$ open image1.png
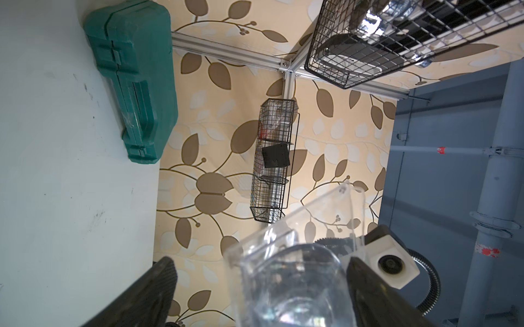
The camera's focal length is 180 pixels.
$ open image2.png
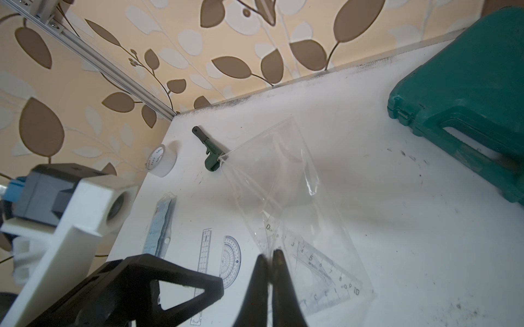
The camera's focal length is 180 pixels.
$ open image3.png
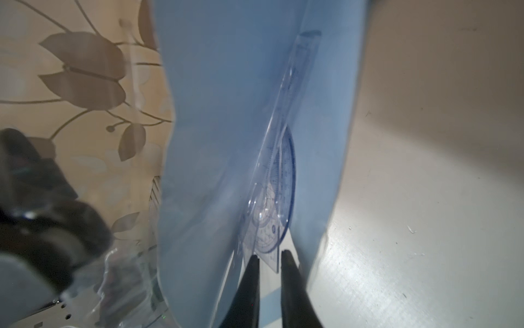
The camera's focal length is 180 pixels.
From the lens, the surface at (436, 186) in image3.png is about 148 millimeters away.
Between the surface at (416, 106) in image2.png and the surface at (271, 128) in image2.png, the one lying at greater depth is the surface at (271, 128) in image2.png.
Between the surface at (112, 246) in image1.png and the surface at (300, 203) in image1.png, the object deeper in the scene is the surface at (300, 203) in image1.png.
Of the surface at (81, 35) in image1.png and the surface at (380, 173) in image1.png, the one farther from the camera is the surface at (380, 173) in image1.png.
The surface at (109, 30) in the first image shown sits 232 millimeters from the camera.
